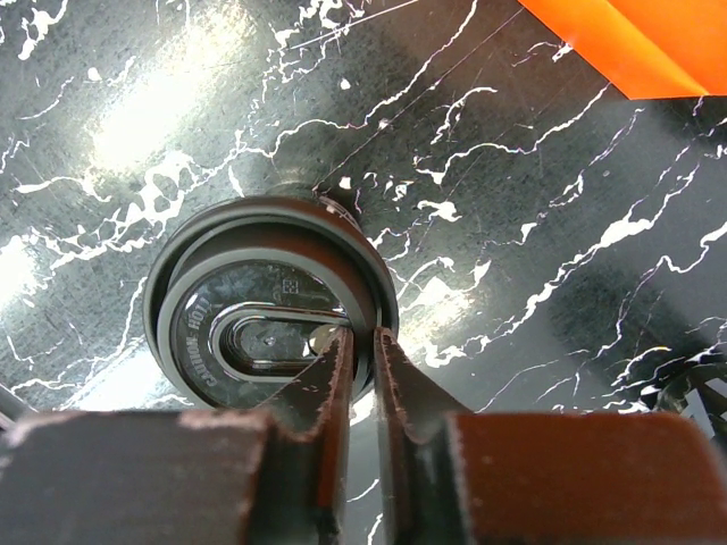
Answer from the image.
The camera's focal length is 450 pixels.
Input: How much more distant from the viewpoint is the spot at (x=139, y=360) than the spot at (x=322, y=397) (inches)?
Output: 7.3 inches
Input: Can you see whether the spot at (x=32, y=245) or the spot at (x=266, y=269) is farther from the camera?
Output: the spot at (x=32, y=245)
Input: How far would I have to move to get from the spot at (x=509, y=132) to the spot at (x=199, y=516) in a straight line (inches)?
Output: 9.1 inches
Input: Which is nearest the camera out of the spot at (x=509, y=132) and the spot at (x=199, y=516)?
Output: the spot at (x=199, y=516)
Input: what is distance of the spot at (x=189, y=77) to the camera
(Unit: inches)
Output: 8.7 inches
